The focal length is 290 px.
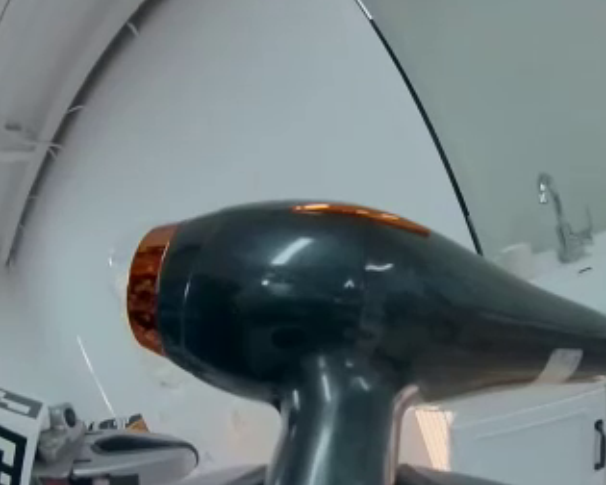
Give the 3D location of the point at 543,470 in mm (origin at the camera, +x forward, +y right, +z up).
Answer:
(309, 433, -378)

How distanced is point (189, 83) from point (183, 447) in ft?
4.767

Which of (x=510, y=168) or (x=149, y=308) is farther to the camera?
(x=510, y=168)

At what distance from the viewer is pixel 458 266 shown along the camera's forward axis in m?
0.099

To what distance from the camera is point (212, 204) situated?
1.198 metres

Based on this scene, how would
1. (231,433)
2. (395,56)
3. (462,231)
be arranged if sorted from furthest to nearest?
(395,56) → (462,231) → (231,433)

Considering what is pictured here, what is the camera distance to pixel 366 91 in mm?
934

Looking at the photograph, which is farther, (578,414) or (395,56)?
(395,56)

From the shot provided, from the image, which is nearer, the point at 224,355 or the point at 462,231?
the point at 224,355

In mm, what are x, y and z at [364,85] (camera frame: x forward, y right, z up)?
(936, 190, 521)

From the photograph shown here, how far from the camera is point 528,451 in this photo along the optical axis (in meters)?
0.329

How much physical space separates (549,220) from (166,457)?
1101mm

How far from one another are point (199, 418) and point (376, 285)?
826 mm

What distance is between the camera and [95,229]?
161.7cm

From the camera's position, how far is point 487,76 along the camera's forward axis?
2.822ft

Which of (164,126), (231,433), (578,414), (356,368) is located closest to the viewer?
(356,368)

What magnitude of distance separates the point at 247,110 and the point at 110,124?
0.995m

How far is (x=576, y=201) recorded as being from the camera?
0.730 meters

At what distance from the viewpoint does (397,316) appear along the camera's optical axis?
9.1cm

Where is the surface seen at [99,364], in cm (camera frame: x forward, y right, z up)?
(172.5, -147.5, -77.8)

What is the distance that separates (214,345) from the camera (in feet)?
0.302

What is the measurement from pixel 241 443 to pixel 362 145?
3.172ft

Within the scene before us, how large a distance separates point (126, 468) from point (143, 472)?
0.55 inches
